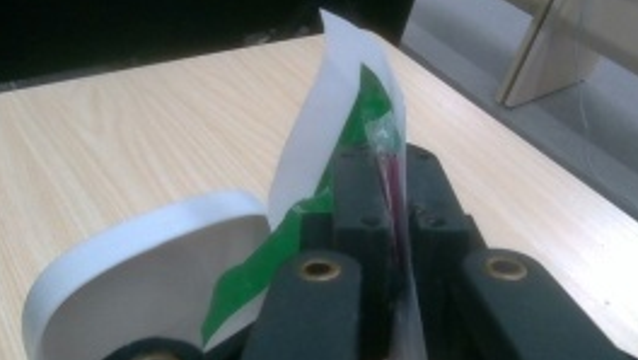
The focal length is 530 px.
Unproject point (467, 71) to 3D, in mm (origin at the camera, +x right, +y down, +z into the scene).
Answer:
(572, -420, 1988)

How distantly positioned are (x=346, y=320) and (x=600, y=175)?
1846 mm

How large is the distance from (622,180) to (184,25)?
4.715ft

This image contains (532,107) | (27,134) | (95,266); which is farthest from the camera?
(532,107)

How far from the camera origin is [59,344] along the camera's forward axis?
0.419 feet

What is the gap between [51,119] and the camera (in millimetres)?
420

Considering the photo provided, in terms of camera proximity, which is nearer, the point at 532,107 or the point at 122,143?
the point at 122,143

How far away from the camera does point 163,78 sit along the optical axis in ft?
1.59

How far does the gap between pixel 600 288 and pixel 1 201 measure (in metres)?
0.43

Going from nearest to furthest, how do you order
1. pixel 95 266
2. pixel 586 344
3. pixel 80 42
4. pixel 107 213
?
pixel 586 344 → pixel 95 266 → pixel 107 213 → pixel 80 42

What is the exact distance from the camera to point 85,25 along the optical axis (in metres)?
0.91

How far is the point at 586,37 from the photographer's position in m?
1.56

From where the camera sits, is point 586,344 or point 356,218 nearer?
point 586,344

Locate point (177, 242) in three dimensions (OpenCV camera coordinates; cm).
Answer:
(-3.5, 1.5, 13.2)

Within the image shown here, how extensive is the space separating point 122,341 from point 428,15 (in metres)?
2.35

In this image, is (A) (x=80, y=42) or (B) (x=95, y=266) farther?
(A) (x=80, y=42)

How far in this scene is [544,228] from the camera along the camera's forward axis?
1.434 feet

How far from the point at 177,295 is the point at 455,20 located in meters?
2.36

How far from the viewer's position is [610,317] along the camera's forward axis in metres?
0.38

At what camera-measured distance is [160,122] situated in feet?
1.45

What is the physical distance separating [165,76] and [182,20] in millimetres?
611

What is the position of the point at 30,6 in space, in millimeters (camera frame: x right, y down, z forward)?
(-461, -278, 828)

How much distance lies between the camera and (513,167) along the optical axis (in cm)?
49.2
